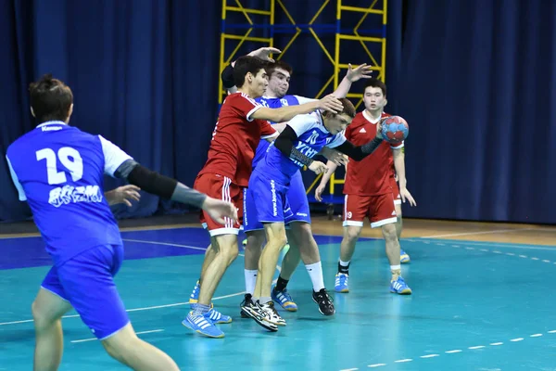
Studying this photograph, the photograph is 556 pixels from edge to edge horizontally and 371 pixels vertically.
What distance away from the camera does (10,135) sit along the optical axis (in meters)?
21.8

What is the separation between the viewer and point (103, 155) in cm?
646

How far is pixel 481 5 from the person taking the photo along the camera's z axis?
23300 mm

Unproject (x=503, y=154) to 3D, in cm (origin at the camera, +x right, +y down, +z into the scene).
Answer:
(352, -48, 2319)

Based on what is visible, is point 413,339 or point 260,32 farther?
point 260,32

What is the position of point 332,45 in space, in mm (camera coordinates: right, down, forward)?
(920, -2367, 25242)

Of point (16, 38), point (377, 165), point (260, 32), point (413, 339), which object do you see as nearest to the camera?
point (413, 339)

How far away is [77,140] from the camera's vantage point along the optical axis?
251 inches

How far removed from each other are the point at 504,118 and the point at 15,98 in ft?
24.6

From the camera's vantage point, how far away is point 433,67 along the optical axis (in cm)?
2421

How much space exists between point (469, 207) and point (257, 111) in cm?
1404

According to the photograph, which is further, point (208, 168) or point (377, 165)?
point (377, 165)

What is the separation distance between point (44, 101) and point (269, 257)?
4153 millimetres

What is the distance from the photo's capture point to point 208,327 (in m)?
9.87

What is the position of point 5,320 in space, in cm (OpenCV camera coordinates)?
(-195, 96, 1063)

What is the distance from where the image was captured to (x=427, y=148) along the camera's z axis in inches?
958

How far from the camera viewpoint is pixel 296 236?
453 inches

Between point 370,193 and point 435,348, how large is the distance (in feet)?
13.3

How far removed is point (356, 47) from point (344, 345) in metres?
15.9

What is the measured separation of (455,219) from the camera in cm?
2413

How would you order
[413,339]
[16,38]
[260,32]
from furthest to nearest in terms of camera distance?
[260,32] → [16,38] → [413,339]

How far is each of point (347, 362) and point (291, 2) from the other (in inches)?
693

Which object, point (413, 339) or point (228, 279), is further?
point (228, 279)
